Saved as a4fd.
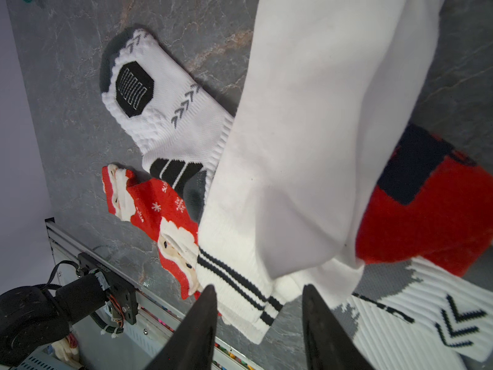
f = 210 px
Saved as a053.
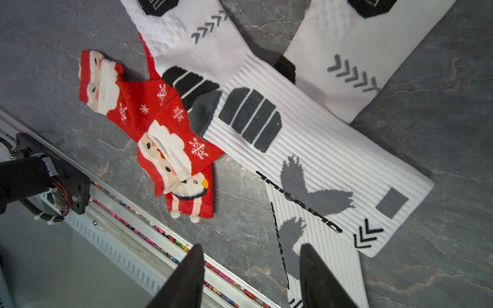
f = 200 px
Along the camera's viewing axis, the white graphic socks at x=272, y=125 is 18 cm out.
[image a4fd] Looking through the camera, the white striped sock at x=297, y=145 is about 11 cm away.
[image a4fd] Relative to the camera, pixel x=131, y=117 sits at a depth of 21 cm.
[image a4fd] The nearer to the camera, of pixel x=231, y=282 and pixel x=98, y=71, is pixel x=231, y=282.
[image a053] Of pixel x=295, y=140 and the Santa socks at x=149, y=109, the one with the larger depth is the Santa socks at x=149, y=109.
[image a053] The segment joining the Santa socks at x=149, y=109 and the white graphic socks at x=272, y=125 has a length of 17 cm.
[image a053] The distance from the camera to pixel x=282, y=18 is 18 cm.
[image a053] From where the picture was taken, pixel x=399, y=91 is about 16 cm away.
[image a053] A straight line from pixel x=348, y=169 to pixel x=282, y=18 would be 14 cm long.
